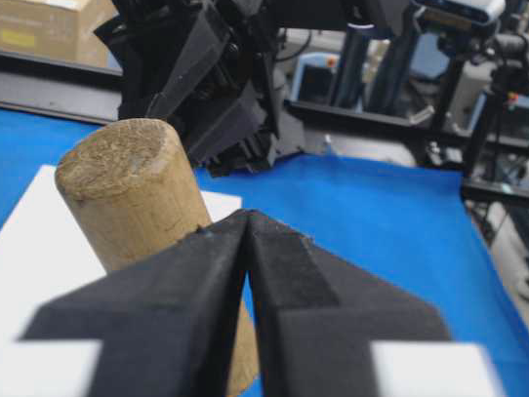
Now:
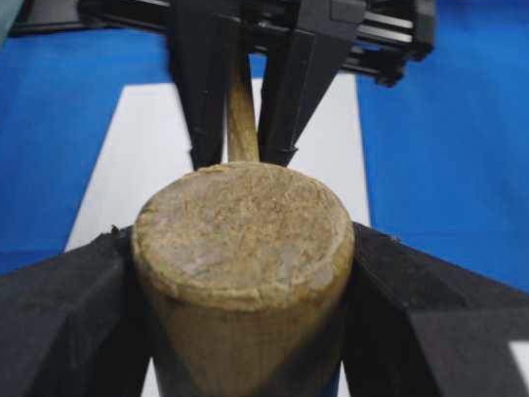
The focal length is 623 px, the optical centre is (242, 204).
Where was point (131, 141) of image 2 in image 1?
[39, 212]
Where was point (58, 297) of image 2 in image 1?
on the gripper
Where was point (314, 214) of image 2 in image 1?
moved
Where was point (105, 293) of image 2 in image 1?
on the gripper
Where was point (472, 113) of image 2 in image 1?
[328, 246]
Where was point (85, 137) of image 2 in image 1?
out of view
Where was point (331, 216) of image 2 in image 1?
moved
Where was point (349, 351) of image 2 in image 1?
on the gripper
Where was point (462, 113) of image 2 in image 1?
[320, 245]
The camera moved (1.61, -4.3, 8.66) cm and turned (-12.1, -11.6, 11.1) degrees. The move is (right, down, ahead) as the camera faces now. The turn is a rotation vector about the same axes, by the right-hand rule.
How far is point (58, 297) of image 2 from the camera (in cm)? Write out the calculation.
In image 1: it moves with the camera, so can't triangulate
Depth by eye ≈ 9.9 cm
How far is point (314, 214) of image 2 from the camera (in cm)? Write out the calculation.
In image 1: it moved, so can't triangulate
Depth by eye ≈ 11.9 cm
